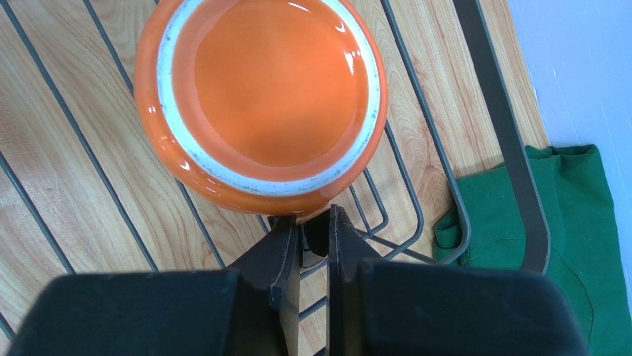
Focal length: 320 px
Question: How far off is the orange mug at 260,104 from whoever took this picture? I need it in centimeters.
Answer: 10.2 cm.

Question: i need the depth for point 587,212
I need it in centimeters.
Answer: 28.7 cm.

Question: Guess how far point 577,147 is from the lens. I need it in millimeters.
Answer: 297 mm.

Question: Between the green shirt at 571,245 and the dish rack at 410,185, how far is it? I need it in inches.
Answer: 7.4 in.

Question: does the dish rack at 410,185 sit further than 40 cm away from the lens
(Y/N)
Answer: N.

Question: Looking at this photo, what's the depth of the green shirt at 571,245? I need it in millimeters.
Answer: 287 mm.

